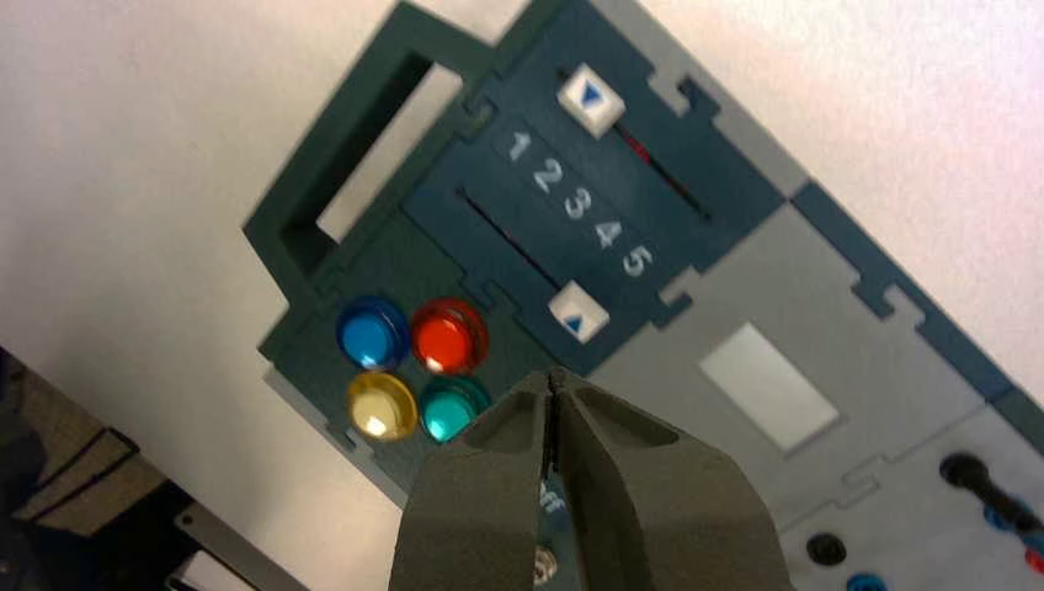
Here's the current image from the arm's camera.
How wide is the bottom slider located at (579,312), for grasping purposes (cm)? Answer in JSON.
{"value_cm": 2.0}
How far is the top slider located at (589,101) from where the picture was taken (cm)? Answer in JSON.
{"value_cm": 16.5}
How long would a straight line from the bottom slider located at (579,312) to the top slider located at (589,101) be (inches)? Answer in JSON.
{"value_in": 2.8}
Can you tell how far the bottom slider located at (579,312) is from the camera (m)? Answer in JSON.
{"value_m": 0.187}
